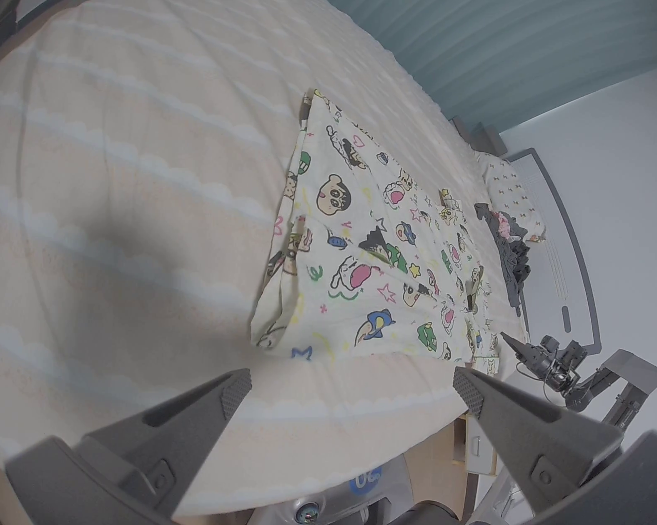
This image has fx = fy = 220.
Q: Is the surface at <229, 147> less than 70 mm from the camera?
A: no
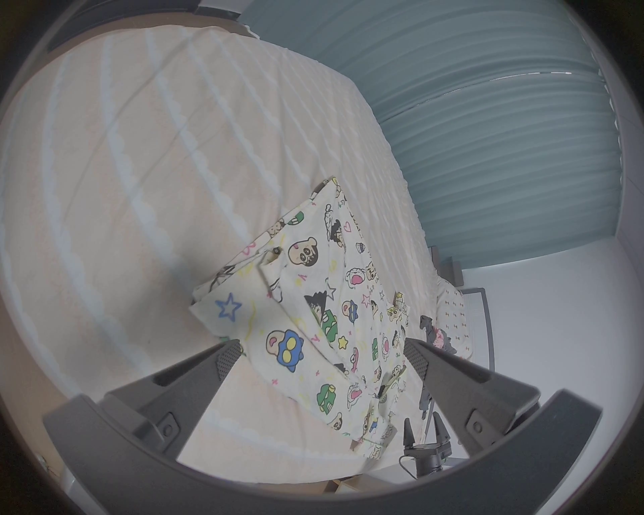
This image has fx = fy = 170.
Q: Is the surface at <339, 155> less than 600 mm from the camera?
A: yes
